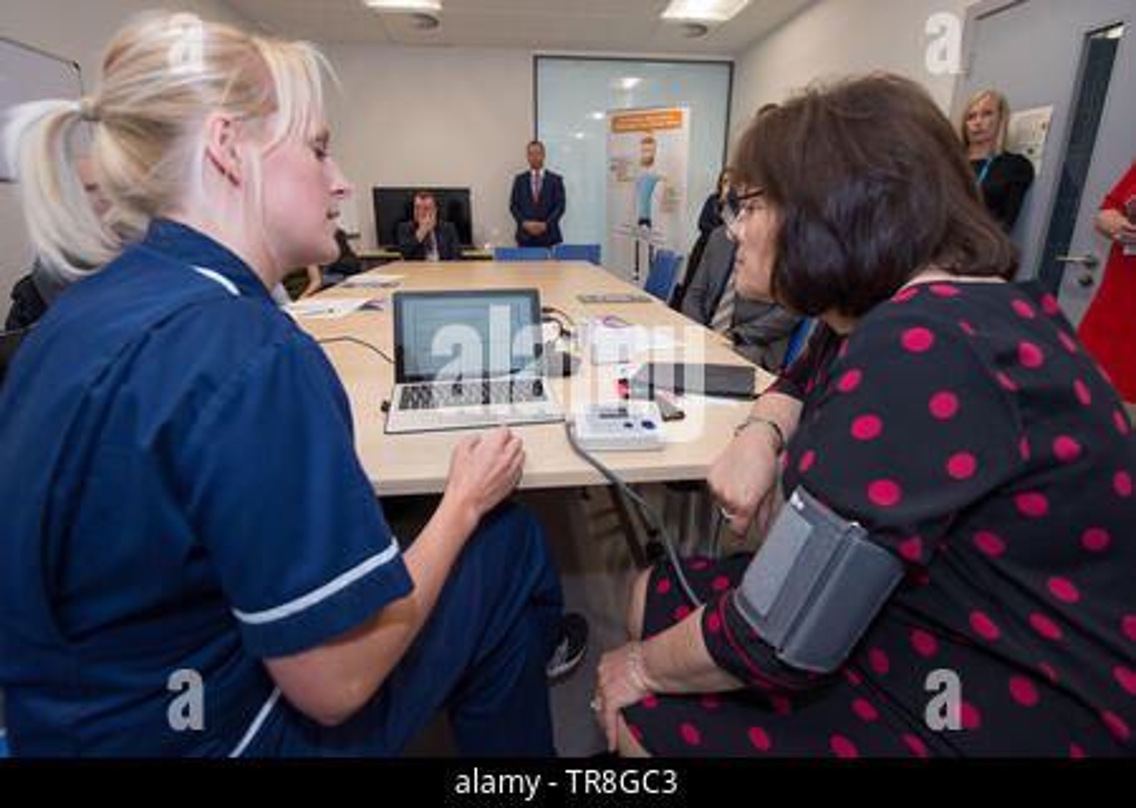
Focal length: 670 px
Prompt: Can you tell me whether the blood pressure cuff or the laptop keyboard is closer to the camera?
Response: The blood pressure cuff.

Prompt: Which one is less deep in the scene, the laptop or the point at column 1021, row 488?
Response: The point at column 1021, row 488.

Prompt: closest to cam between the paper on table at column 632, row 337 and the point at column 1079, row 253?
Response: The paper on table at column 632, row 337.

